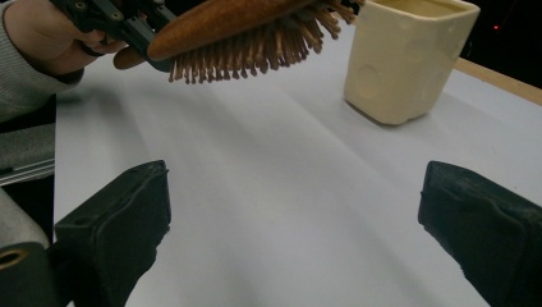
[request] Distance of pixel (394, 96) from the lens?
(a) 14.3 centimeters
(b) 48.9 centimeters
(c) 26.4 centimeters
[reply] c
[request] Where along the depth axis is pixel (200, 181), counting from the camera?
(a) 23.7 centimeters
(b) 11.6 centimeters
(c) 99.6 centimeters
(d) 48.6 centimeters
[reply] a
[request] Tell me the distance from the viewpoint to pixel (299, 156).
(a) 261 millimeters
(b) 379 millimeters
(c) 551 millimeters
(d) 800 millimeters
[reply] a
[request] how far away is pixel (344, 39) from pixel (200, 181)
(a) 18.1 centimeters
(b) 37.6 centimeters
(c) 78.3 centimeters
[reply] b
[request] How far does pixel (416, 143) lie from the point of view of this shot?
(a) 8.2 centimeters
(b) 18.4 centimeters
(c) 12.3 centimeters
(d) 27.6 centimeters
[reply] d
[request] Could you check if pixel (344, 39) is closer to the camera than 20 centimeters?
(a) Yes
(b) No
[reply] b
